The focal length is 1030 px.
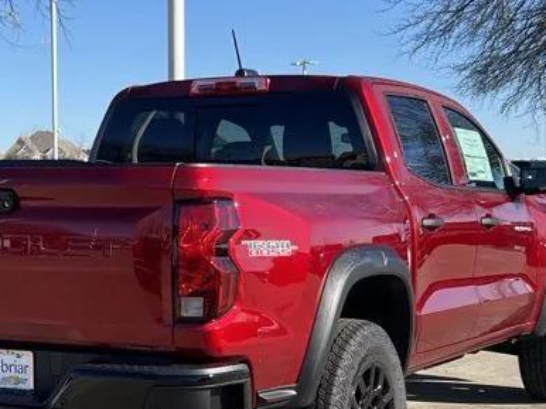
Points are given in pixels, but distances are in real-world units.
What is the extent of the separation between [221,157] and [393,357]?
1489 mm

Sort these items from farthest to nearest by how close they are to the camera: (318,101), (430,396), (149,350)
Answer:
(430,396) → (318,101) → (149,350)

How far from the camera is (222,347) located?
3.65 meters

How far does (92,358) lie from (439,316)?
2159 mm

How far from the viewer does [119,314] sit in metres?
3.72

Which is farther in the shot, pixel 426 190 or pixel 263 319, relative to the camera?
pixel 426 190

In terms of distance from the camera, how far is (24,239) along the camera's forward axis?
151 inches

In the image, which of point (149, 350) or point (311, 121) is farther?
point (311, 121)

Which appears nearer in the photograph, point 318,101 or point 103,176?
point 103,176

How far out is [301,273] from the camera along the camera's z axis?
13.3 feet

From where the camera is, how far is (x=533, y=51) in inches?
676

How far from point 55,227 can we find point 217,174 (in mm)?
640

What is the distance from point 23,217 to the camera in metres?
3.84

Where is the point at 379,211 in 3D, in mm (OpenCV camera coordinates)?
(487, 33, 4742)

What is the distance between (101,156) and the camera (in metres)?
5.80

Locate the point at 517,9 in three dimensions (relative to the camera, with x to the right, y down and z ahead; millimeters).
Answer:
(3941, -3160, 17030)

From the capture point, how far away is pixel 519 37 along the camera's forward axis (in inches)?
677

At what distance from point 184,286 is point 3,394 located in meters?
0.91

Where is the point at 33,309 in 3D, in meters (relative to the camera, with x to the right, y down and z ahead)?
(-0.91, 0.40, 3.85)

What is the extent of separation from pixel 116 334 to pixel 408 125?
237 cm

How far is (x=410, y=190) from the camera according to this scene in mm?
5117

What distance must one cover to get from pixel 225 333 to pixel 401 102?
90.1 inches

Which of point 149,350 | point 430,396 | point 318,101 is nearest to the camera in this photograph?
point 149,350
